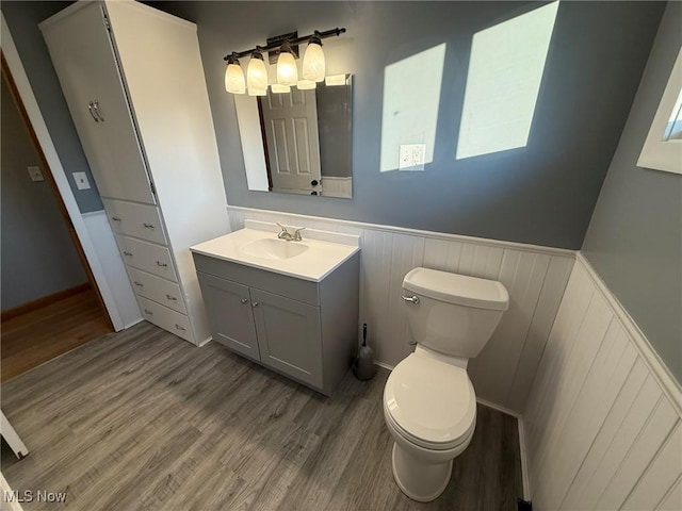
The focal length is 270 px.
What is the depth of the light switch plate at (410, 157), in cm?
133.5
